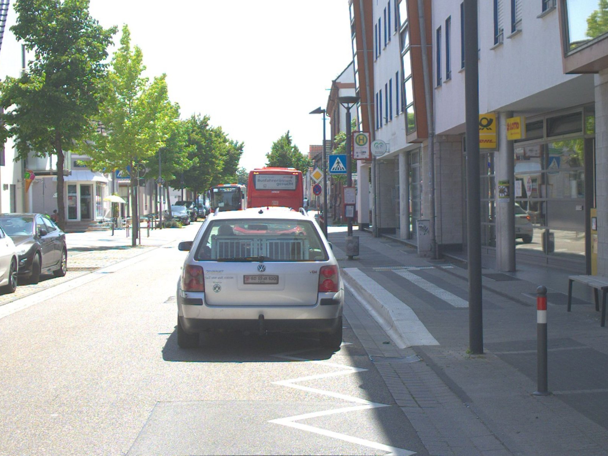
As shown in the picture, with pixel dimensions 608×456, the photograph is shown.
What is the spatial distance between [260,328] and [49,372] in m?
2.05

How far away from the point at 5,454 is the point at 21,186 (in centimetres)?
4254

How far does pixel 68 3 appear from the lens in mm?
31808

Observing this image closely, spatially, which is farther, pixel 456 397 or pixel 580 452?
pixel 456 397

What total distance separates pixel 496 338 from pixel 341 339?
1953 millimetres

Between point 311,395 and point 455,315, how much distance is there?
6.06 meters

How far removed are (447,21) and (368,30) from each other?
807 inches

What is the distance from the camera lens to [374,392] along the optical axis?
10.7 meters

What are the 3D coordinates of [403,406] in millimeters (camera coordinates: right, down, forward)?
(773, 1378, 10149)

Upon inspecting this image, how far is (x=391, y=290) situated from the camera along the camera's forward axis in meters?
20.7

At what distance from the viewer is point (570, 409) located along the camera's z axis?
9.68 meters

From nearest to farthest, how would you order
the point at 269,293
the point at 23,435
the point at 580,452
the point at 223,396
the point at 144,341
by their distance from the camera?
the point at 580,452 → the point at 23,435 → the point at 223,396 → the point at 269,293 → the point at 144,341

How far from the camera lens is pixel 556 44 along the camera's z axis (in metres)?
19.9

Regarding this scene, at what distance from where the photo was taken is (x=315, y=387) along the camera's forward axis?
11055 millimetres

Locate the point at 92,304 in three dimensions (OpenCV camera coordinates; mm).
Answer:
(-3338, 1196, 20536)

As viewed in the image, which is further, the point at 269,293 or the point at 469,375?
the point at 269,293

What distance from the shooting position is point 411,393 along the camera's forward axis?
1080 centimetres

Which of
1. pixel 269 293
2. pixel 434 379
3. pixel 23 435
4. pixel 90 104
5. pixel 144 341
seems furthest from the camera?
pixel 90 104

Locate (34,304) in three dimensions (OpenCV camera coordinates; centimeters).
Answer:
(-442, 124, 2122)

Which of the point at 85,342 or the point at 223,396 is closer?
the point at 223,396

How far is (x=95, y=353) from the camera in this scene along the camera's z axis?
1330 cm

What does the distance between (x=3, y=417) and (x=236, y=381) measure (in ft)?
8.51

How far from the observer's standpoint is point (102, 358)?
42.3ft
